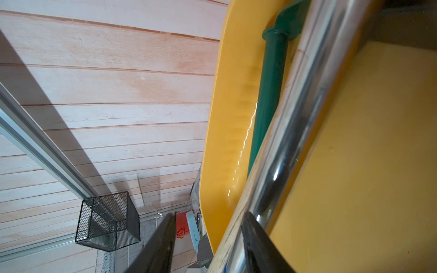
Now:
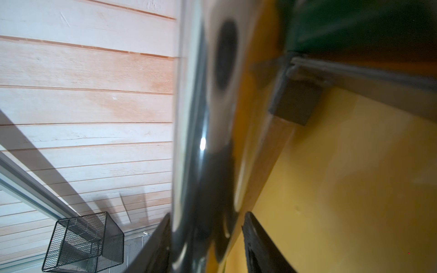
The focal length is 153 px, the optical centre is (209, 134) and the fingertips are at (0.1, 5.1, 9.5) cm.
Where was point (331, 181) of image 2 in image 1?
[363, 117]
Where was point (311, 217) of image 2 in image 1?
[344, 150]
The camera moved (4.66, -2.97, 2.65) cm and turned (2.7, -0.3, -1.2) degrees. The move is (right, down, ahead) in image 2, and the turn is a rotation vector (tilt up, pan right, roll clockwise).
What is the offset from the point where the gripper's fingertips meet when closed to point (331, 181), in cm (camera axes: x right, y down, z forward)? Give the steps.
In image 1: (363, 117)
Lens distortion: small, but non-square pixels can throw off triangulation
Depth by eye ~ 8.7 cm
Right of the camera ~ 6.9 cm
Down from the camera ~ 2.5 cm
Offset = (right, down, depth) - fingertips = (6.9, 2.5, 8.7) - (0.1, 5.1, 9.5) = (6.8, -2.6, -0.8) cm
Between the fingers? no
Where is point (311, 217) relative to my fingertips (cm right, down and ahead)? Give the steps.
In image 1: (344, 150)
Lens distortion: small, but non-square pixels can throw off triangulation
Depth by eye ~ 10.0 cm
Right of the camera ~ 6.7 cm
Down from the camera ~ 5.1 cm
Offset = (right, down, depth) - fingertips = (6.7, 5.1, 10.0) - (0.1, 5.1, 9.5) = (6.6, 0.0, 0.5) cm
Between the fingers? no
